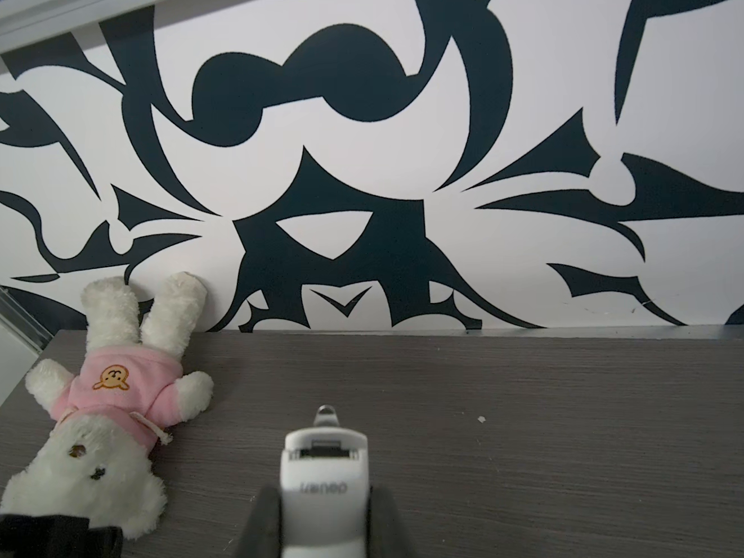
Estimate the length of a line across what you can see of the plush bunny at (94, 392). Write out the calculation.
Actual size: about 20.5 cm
Edge pixels: (24, 379), (197, 413)
Apparent size = sqrt((197 - 24)^2 + (413 - 379)^2) = 176 px
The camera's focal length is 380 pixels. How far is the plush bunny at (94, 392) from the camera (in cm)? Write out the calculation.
Depth = focal length * actual size / apparent size = 380 * 20.5 / 176 = 44.3 cm
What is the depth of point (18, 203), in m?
0.507
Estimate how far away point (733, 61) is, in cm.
27.1
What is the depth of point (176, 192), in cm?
45.1
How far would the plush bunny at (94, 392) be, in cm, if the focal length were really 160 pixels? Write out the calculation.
Depth = focal length * actual size / apparent size = 160 * 20.5 / 176 = 18.6 cm
